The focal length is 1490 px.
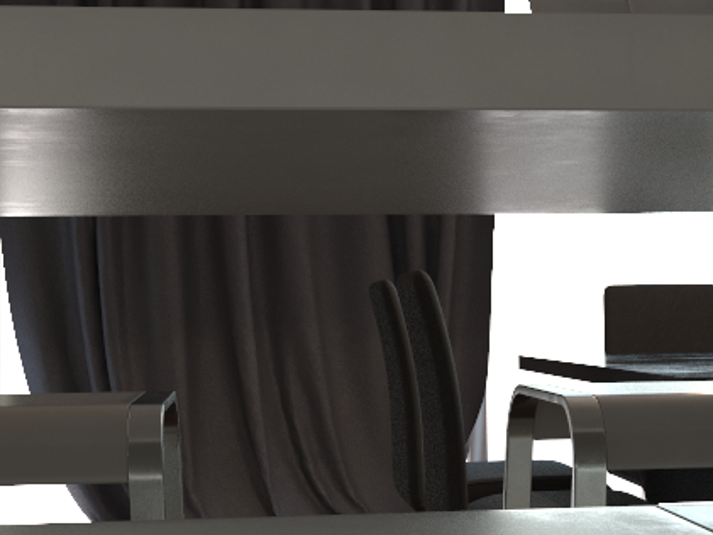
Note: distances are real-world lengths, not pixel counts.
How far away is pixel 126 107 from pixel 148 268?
16.6 ft

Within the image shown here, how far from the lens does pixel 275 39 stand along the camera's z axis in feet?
1.98

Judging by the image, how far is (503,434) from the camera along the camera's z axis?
6084mm

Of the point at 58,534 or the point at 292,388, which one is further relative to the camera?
the point at 292,388

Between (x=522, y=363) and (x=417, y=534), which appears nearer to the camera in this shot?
(x=417, y=534)

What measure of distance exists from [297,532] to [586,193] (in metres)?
0.57

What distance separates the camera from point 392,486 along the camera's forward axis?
588 centimetres

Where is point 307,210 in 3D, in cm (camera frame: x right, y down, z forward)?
(-4, -5, 118)

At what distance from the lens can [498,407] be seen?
610 centimetres

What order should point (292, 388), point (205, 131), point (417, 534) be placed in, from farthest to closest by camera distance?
point (292, 388), point (205, 131), point (417, 534)

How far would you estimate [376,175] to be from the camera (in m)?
0.89

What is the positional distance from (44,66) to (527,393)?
1.02m

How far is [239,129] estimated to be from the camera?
668mm

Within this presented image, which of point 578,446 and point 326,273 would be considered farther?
point 326,273

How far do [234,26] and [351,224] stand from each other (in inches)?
207

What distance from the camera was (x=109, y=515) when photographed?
567 centimetres

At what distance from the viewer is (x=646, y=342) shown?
14.8ft

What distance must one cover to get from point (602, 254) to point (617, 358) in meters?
2.45

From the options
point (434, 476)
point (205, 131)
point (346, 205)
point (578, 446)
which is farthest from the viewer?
point (434, 476)

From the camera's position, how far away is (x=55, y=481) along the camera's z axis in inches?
50.5

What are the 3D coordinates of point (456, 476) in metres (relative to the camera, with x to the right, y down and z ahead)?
(0.19, 0.40, 2.84)

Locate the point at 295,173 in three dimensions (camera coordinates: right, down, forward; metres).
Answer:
(-0.04, -0.06, 0.87)

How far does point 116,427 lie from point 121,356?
4.32 metres
